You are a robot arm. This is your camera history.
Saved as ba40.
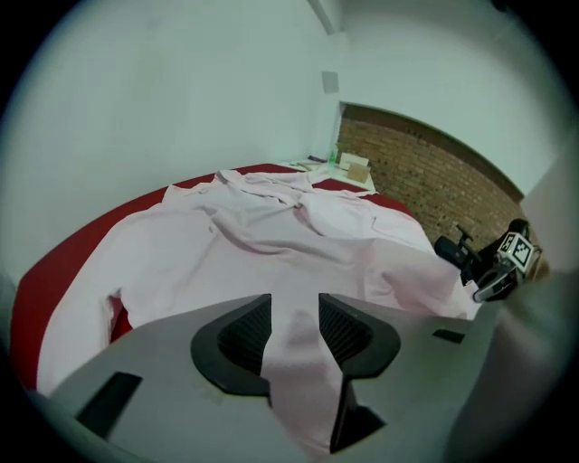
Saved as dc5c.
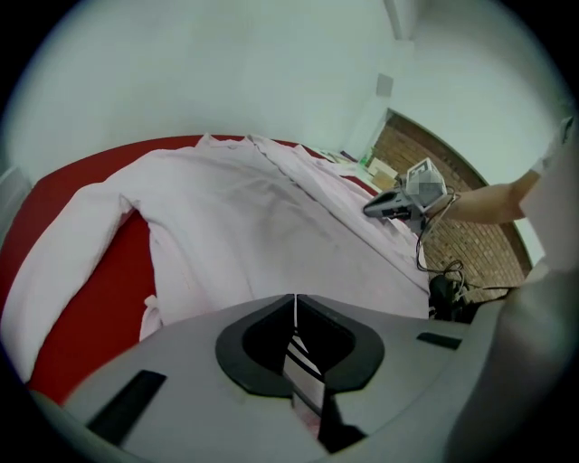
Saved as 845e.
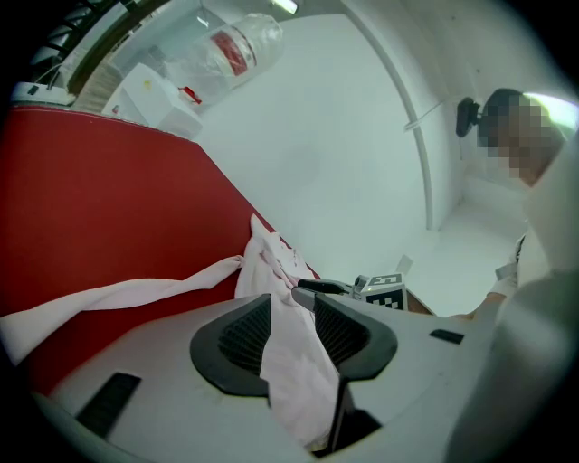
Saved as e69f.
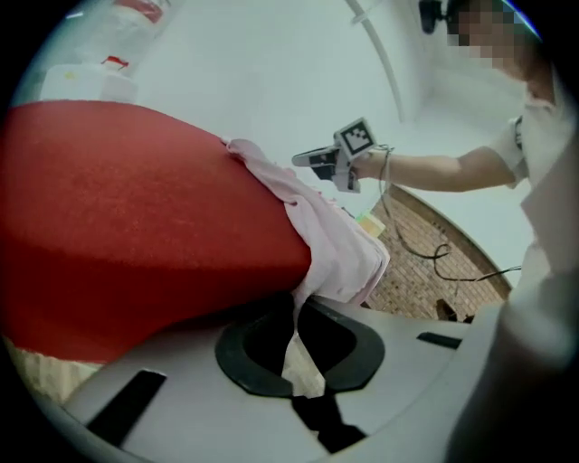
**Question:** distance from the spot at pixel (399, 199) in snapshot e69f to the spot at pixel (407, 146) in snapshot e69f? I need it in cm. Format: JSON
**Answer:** {"answer_cm": 64.8}

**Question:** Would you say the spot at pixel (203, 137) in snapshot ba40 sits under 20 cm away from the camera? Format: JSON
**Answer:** {"answer": false}

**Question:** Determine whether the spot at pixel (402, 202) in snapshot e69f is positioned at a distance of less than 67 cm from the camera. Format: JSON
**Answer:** {"answer": false}

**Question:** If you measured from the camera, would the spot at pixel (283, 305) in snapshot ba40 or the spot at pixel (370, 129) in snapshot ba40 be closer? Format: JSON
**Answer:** {"answer": "spot at pixel (283, 305) in snapshot ba40"}

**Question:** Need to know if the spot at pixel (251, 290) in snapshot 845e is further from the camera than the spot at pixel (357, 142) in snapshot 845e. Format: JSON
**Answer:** {"answer": false}

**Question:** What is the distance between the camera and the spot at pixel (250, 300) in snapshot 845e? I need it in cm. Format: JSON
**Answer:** {"answer_cm": 9.5}

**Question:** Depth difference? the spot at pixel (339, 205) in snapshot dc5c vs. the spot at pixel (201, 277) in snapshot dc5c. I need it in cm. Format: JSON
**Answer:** {"answer_cm": 19.6}

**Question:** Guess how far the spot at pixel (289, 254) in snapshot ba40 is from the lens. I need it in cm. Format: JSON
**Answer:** {"answer_cm": 18.1}

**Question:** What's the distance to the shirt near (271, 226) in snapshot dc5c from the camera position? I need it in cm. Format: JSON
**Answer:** {"answer_cm": 17.5}

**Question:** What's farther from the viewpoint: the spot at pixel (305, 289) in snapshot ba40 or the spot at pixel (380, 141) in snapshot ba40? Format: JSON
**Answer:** {"answer": "spot at pixel (380, 141) in snapshot ba40"}

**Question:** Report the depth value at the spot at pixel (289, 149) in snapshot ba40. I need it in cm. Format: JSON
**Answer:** {"answer_cm": 92.3}

